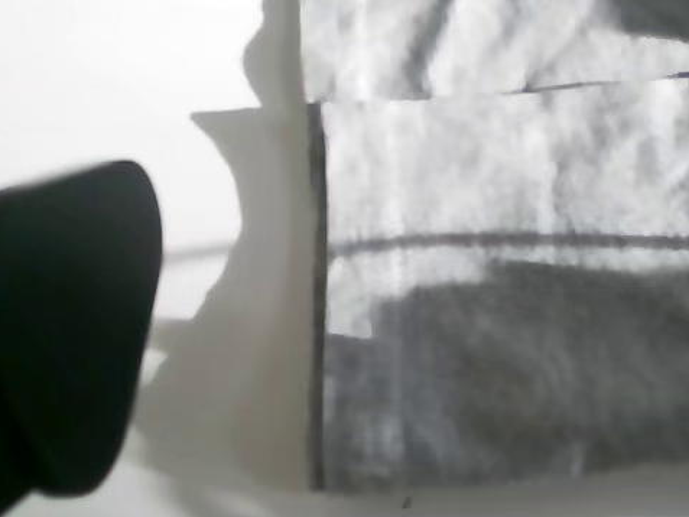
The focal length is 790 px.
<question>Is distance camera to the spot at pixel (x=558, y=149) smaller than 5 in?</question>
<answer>No.</answer>
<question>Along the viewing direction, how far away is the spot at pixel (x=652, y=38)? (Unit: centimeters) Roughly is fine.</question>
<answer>Roughly 22 cm.</answer>
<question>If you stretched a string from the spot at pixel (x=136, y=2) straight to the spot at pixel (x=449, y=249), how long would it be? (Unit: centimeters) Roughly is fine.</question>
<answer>Close to 15 cm.</answer>
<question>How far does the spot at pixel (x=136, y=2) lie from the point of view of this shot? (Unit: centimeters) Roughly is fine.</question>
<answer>It's about 28 cm away.</answer>
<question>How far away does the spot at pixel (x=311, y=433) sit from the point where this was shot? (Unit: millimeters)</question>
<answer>222 mm.</answer>
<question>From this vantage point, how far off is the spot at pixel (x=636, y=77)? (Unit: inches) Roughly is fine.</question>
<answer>That's 9 in.</answer>
